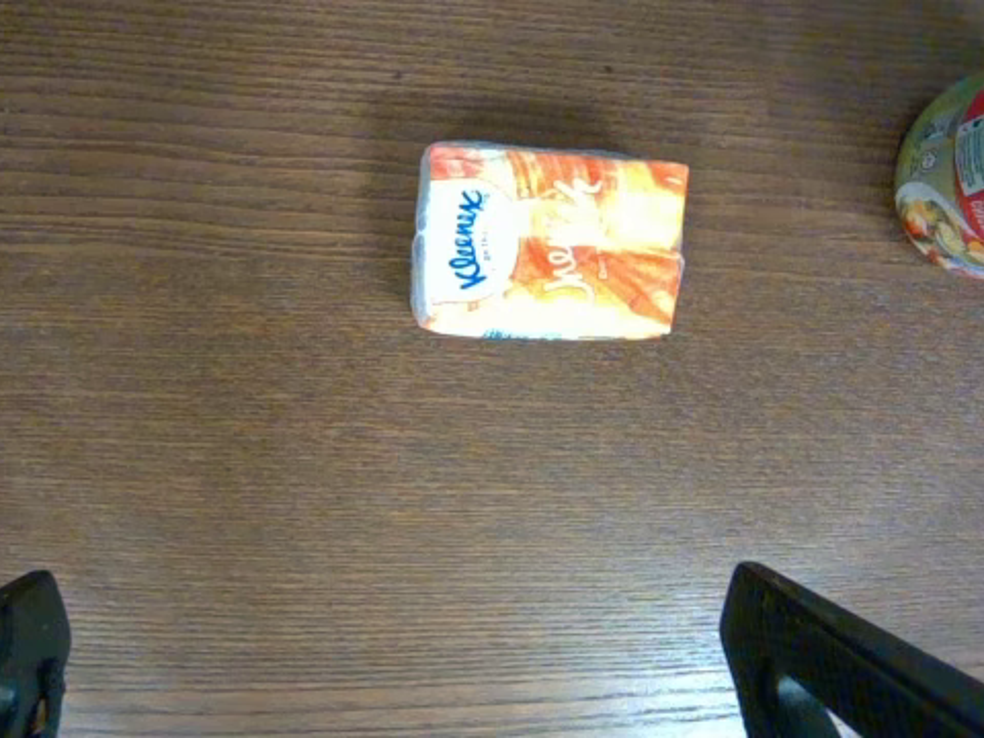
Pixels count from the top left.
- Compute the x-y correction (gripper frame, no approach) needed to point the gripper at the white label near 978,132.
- 0.163 m to the right; 0.051 m up.
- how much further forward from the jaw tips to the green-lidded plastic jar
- 0.120 m.
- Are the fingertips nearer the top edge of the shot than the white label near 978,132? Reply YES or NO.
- NO.
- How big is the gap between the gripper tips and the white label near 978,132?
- 0.212 m.
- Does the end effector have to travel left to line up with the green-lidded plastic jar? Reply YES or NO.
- NO.
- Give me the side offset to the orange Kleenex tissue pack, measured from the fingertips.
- 0.042 m to the right.
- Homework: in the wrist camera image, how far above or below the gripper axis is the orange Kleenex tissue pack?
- 0.019 m up.
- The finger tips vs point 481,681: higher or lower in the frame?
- Higher.
